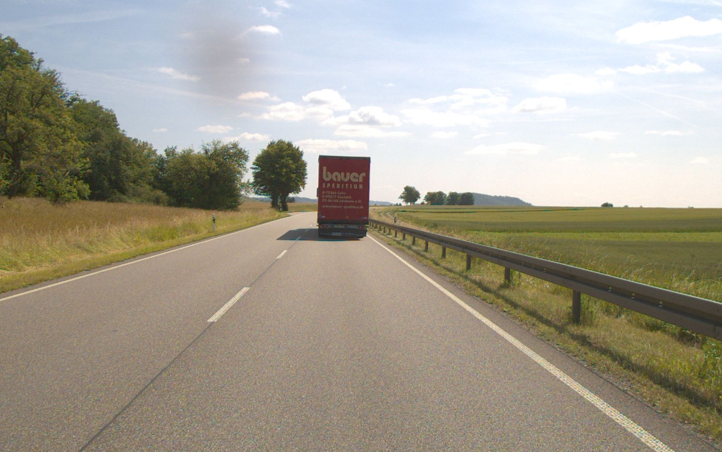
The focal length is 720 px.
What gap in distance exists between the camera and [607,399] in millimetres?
5932

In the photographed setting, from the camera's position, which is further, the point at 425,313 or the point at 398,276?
the point at 398,276

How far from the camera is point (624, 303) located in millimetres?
8069

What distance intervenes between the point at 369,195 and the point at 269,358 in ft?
89.0

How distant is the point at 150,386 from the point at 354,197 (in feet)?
93.8

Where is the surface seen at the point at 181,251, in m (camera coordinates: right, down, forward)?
(-6.01, 0.81, 23.94)

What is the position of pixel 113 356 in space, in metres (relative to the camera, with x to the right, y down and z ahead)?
(-2.53, 1.27, 7.32)

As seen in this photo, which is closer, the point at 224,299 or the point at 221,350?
the point at 221,350

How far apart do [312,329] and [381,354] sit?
66.2 inches

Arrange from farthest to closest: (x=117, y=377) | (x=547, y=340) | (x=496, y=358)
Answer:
(x=547, y=340)
(x=496, y=358)
(x=117, y=377)

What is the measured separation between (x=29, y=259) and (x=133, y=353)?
13.3 meters

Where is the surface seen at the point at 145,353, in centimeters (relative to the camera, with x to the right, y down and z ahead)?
(-226, 127, 749)

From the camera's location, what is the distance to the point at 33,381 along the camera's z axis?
6282 mm

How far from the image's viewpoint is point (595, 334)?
8638 millimetres

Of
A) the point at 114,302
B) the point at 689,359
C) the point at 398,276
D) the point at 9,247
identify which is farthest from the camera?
the point at 9,247

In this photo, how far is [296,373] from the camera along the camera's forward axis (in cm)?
668

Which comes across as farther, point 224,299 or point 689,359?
point 224,299

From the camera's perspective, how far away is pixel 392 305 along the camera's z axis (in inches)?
448

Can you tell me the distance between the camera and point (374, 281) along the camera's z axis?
15.3 metres

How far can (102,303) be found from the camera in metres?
11.4

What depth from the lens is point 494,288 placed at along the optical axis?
1378cm

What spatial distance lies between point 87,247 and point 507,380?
20062 millimetres

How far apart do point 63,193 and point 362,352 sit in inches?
1817
